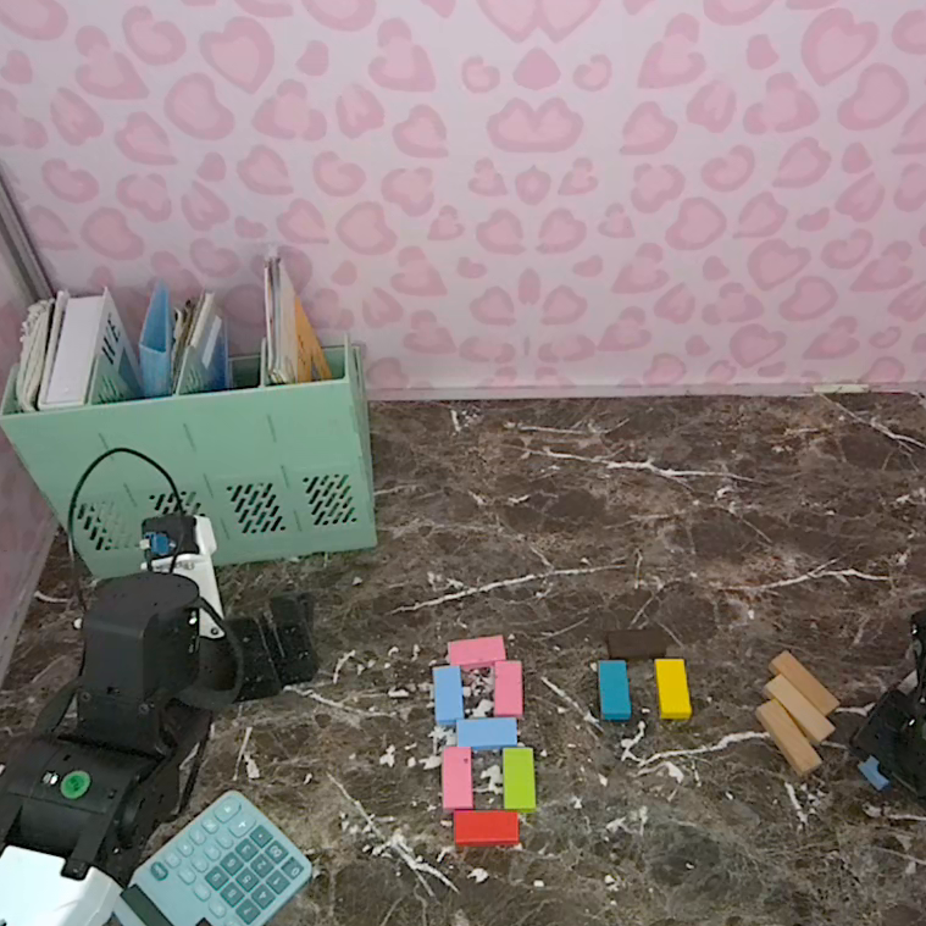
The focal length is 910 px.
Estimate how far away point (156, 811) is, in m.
0.520
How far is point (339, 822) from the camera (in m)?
0.876
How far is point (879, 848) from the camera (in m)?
0.856
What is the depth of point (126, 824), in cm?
50.0
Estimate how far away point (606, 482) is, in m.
1.144
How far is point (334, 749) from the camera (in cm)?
92.2
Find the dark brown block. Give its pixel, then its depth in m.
(624, 642), 0.993 m
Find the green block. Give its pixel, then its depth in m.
(519, 766), 0.903 m
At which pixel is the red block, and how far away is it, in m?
(478, 827), 0.867 m
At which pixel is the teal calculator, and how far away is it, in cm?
(217, 883), 82.0 cm
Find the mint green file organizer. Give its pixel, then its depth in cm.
(281, 467), 95.4 cm
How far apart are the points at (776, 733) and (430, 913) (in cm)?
38.1
